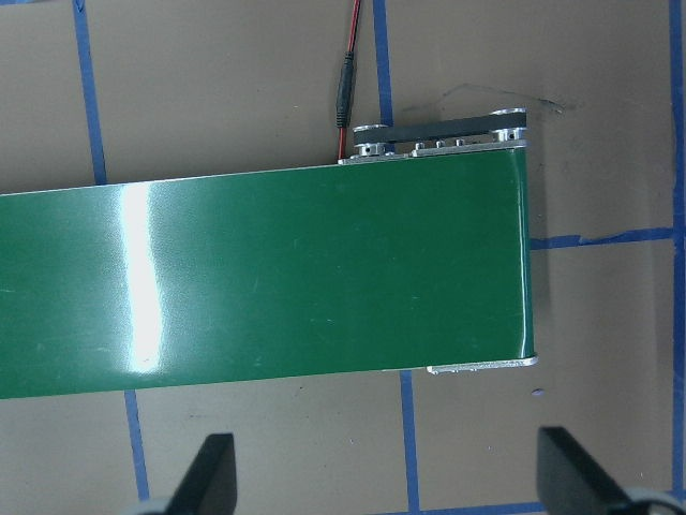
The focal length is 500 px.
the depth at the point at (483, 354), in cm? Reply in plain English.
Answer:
From the viewpoint of this photo, the point at (483, 354) is 36.3 cm away.
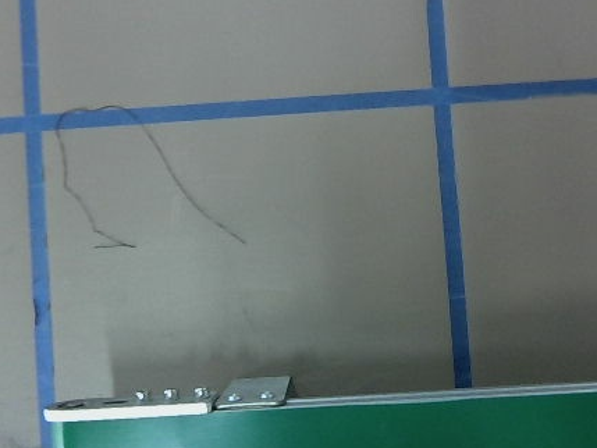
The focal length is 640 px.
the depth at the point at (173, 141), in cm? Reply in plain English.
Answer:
From the viewpoint of this photo, the point at (173, 141) is 38.7 cm away.
